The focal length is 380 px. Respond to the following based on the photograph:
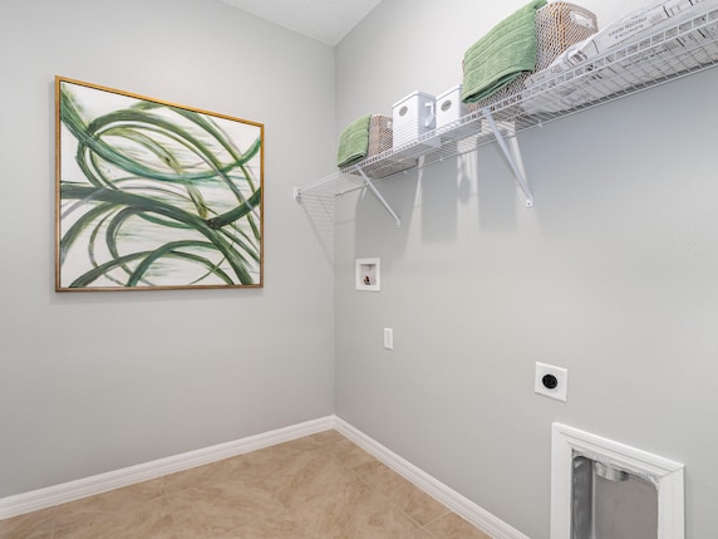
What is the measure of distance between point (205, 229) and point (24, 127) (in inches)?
33.2

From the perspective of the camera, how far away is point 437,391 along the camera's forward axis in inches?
69.2

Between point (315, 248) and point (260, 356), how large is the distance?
2.45 feet

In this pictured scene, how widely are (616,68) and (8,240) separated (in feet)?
7.45

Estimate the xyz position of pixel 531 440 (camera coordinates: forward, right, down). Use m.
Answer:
(1.38, 0.62, 0.62)

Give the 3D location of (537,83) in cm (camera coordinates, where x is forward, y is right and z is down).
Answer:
(108, 50, -52)

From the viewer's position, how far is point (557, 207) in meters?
1.29

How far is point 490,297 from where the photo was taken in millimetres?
1516

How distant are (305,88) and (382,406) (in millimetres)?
1984

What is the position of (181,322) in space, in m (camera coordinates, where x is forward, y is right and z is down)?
(1.99, -0.93, 0.28)

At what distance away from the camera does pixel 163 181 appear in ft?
6.31

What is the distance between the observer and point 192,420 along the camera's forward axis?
2.02 m

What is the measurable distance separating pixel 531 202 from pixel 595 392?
2.15 ft

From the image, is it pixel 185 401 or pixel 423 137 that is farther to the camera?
pixel 185 401

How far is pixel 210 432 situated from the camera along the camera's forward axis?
2.07 m

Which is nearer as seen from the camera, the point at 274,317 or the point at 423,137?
the point at 423,137

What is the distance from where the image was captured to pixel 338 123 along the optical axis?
2491mm

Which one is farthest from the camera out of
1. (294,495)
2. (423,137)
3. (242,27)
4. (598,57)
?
(242,27)

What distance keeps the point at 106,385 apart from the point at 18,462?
0.43m

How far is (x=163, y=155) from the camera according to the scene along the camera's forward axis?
1.92 m

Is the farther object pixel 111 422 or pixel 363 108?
pixel 363 108

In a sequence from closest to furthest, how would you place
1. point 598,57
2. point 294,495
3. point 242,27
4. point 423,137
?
point 598,57, point 423,137, point 294,495, point 242,27

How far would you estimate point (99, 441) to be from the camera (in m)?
1.79
